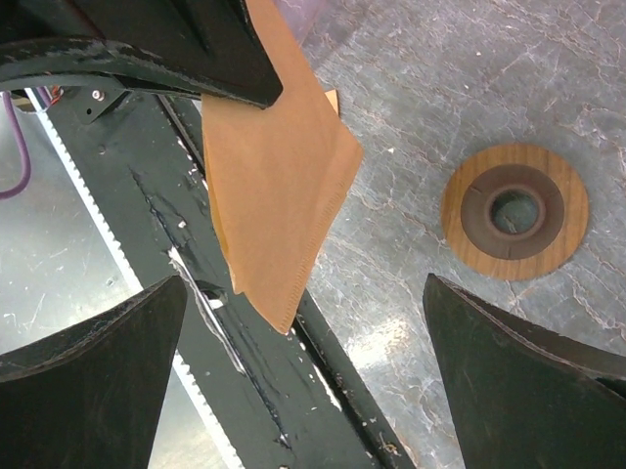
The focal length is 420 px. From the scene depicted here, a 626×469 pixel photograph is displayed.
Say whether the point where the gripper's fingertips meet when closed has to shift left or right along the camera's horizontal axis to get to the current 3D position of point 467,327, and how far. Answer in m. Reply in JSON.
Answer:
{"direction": "right", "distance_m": 0.044}

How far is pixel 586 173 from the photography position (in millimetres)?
304

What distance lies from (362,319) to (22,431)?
30.5 cm

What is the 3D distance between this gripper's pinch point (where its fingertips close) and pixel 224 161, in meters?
0.053

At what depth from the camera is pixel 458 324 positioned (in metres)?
0.115

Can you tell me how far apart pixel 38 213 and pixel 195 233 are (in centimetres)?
19.4

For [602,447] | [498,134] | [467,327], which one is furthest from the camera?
[498,134]

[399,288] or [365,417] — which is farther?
[365,417]

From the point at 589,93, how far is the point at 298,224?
0.837 ft

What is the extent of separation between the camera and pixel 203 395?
15.49 inches

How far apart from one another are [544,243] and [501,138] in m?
0.085

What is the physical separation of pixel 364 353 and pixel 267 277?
0.671ft

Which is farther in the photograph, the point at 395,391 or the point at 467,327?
the point at 395,391

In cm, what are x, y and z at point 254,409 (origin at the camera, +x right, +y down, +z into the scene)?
(-5.3, 15.9, 38.0)

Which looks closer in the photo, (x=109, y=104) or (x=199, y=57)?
(x=199, y=57)

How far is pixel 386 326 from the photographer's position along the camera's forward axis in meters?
0.348

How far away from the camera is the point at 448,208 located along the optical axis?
0.322 m

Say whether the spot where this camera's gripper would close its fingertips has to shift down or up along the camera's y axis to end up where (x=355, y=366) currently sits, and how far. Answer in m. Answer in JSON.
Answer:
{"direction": "down", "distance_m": 0.094}

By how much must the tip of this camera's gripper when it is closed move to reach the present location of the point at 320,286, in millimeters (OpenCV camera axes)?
(10, 27, 214)

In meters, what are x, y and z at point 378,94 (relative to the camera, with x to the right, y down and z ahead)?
(0.053, -0.115, 0.344)

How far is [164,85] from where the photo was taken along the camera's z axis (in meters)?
0.141

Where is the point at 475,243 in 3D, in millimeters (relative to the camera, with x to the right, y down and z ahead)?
(121, 7, 313)

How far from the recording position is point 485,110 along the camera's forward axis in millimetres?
322

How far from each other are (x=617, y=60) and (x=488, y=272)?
17.4 centimetres

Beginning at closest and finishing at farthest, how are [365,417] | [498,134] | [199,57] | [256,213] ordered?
[199,57], [256,213], [498,134], [365,417]

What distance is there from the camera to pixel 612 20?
11.68 inches

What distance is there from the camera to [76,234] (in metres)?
0.433
